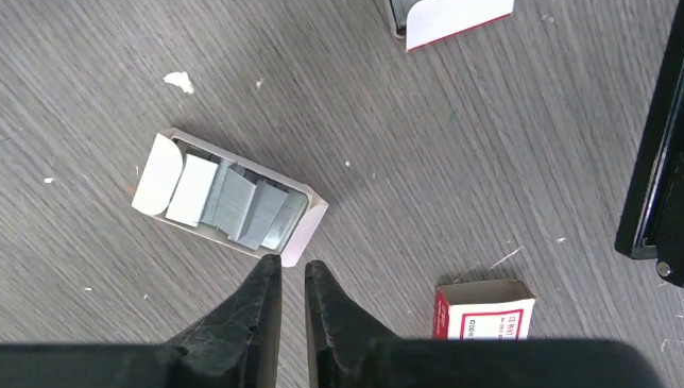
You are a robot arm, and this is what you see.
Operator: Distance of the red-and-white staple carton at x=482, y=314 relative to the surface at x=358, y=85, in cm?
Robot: Around 10.8 centimeters.
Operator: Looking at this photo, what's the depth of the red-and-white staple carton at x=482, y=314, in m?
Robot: Around 0.197 meters.
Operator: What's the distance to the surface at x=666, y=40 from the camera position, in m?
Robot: Around 0.179 meters.
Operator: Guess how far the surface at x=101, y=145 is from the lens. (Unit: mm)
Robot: Around 159 millimeters.
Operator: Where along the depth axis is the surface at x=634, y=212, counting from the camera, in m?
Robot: Around 0.202 meters.
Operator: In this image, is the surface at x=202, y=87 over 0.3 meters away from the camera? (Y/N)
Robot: N.
